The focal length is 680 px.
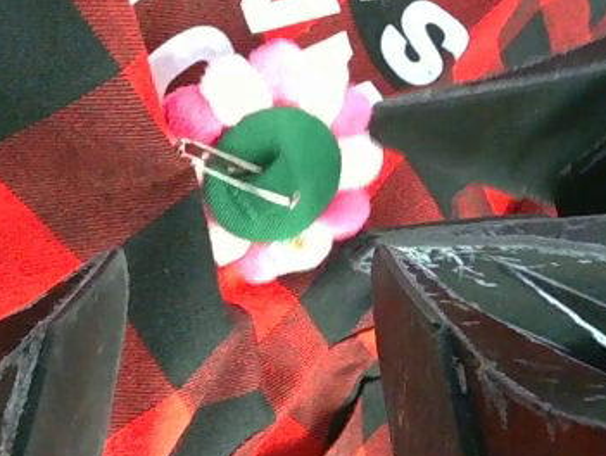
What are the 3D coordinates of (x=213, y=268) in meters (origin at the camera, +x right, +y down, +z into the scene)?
(-0.025, 0.011, 0.184)

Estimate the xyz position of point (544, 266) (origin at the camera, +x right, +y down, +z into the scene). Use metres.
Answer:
(0.059, 0.009, 0.171)

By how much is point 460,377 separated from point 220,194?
0.344 ft

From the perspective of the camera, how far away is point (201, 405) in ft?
0.655

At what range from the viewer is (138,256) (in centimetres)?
17.1

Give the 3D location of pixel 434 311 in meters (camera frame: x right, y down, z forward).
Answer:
(0.020, 0.013, 0.109)

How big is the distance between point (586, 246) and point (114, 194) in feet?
0.372

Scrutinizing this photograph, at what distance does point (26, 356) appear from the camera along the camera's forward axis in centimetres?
8.7

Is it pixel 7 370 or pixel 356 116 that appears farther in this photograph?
pixel 356 116

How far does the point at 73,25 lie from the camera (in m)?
0.148

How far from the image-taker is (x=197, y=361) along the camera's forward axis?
0.604 ft

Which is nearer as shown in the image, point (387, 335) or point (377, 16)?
point (387, 335)

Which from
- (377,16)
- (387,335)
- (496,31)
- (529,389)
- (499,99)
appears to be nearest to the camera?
(529,389)

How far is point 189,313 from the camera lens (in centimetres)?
18.0

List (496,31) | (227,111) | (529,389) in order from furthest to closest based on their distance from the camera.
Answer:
(496,31)
(227,111)
(529,389)

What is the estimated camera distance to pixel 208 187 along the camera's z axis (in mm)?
180

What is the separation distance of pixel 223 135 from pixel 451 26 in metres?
0.124

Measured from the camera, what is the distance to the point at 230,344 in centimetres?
19.4

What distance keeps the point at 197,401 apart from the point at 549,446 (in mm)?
144

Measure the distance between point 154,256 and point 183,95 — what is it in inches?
1.66

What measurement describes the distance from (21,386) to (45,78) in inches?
3.52

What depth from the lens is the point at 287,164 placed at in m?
0.181

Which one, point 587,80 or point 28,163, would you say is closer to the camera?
point 28,163
